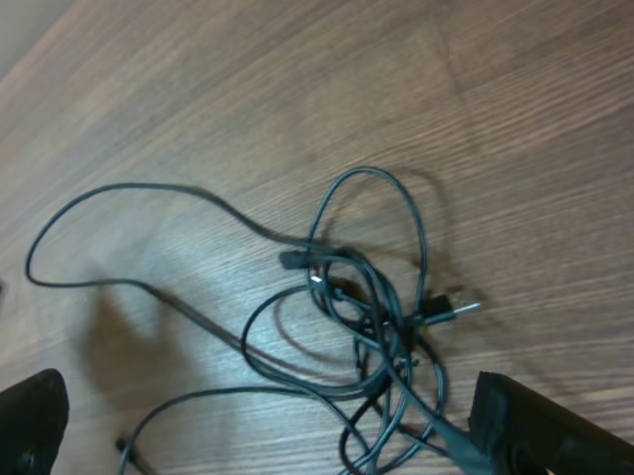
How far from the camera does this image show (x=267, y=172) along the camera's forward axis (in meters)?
0.305

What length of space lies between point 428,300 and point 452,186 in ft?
0.210

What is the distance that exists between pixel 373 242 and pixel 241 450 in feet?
0.539

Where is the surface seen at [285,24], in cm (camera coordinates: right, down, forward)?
(-2.4, -16.0, 31.8)

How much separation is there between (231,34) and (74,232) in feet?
0.802

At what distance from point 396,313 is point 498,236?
0.218 ft

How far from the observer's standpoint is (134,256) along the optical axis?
0.359 meters

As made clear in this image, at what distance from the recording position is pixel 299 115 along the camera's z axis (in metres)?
0.300

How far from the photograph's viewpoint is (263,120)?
0.314m

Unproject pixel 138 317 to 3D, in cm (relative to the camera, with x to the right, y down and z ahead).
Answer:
(-15.0, 6.7, 34.6)

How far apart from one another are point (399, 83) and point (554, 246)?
5.03 inches

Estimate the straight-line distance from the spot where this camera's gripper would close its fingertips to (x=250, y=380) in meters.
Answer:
0.205

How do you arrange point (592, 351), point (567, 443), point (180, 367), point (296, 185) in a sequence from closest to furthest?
point (567, 443), point (592, 351), point (296, 185), point (180, 367)

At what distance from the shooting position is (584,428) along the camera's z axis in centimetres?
7.2

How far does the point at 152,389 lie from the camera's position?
0.327m

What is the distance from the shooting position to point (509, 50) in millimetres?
242

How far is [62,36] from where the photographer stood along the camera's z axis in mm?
477

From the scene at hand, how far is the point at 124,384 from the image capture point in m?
0.342

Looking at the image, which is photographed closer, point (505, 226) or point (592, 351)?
point (592, 351)

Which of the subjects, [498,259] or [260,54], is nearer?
[498,259]

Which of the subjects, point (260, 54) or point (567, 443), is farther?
point (260, 54)

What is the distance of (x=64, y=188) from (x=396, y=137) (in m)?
0.354

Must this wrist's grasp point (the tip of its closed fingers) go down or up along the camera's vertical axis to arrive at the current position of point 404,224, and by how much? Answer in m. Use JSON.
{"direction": "up", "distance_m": 0.042}

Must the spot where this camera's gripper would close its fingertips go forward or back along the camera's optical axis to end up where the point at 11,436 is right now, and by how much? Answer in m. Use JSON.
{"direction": "back", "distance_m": 0.025}

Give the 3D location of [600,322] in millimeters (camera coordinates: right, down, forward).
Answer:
(128, 39, 206)

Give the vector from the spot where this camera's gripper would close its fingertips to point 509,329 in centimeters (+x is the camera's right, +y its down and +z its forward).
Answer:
(10.4, 1.1, 12.8)

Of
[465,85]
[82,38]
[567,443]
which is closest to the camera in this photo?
[567,443]
